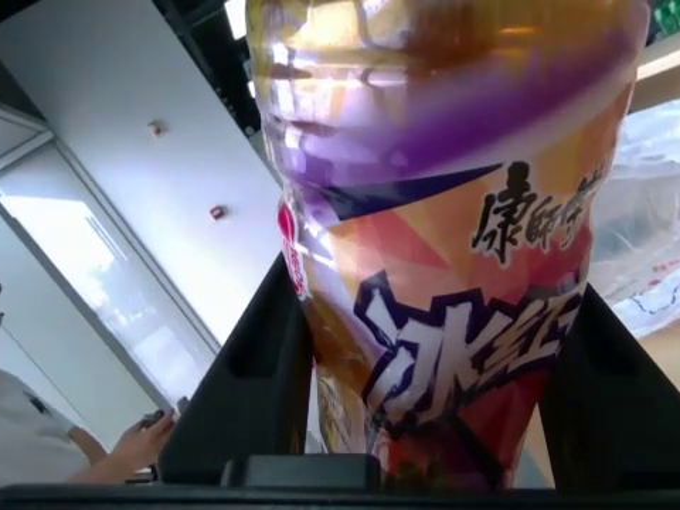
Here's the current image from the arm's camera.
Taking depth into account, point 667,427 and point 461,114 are 2 inches apart.
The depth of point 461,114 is 2 inches.
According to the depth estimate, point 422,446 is 4 inches from the camera.
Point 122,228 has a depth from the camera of 147 inches.
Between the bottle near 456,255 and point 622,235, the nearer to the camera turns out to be the bottle near 456,255.
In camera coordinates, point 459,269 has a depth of 3 inches.
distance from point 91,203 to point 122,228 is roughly 12 inches
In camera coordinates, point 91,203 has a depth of 147 inches.
